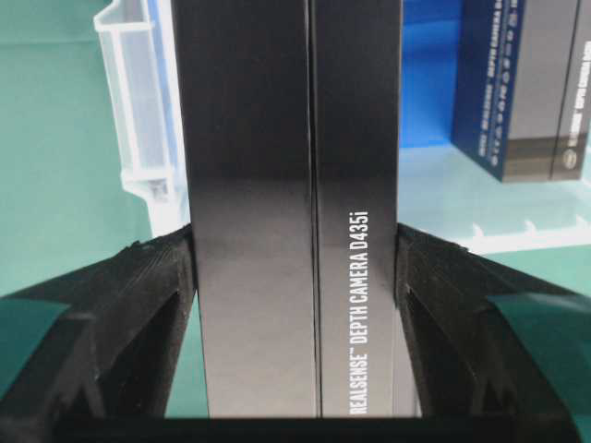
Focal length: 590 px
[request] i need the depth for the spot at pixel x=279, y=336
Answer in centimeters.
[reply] 16.1 cm
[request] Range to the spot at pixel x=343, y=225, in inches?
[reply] 5.9 in
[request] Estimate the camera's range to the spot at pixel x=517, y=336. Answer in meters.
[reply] 0.091 m
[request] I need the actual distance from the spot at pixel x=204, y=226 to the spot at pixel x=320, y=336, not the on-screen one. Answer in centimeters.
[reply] 4.4 cm
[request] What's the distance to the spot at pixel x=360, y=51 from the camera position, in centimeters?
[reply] 13.7 cm
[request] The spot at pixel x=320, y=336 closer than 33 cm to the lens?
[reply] yes
